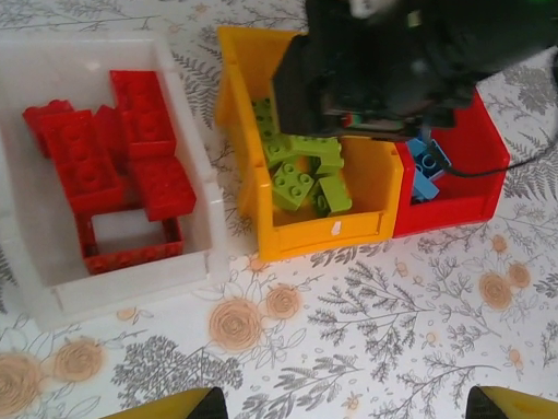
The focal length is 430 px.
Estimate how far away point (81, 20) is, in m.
0.37
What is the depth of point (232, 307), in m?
0.33
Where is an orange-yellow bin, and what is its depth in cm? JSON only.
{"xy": [253, 50], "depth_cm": 34.5}
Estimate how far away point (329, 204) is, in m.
0.36
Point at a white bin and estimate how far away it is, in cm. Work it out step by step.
Position in the image: (35, 69)
Endpoints: (60, 33), (134, 303)
Span in pixels = √((134 − 60)² + (303 − 33)²) = 280 px
True span ≈ 18.3 cm
Distance from the camera = focal length × true span / span in pixels = 430 × 18.3 / 280 = 28.1 cm
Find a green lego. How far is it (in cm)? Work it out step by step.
Position in the image: (293, 184)
Endpoints: (277, 204), (299, 172)
Span in pixels = √((299 − 277)² + (204 − 172)²) = 39 px
True span ≈ 3.4 cm
Distance from the camera = focal length × true span / span in pixels = 430 × 3.4 / 39 = 37.5 cm
